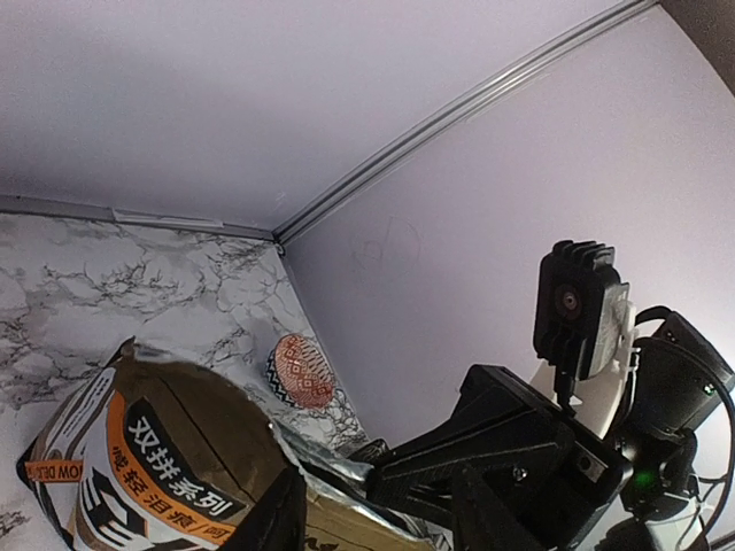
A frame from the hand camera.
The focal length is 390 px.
(1) Depth estimate for the point at 281,165, please. Report lengths in m.
Solution: 0.613m from the camera.
(2) I need to know: is the point at 105,254 over 0.2m from the camera? (yes/no)
Solution: yes
(3) Estimate depth: the point at 82,330. Report lengths in m.
Solution: 0.339m from the camera.
(4) Judging from the image, how far is the point at 540,414 from the point at 105,254 in m?
Solution: 0.497m or so.
(5) Looking at this photo, is the point at 540,414 farther from the camera than the point at 410,179? (yes/no)
Solution: no
(6) What is the distance between the camera and the point at 604,439 in m?
Solution: 0.160m from the camera.
(7) The point at 255,240 is how far from the camera in m?
Solution: The point at 255,240 sits about 0.714m away.
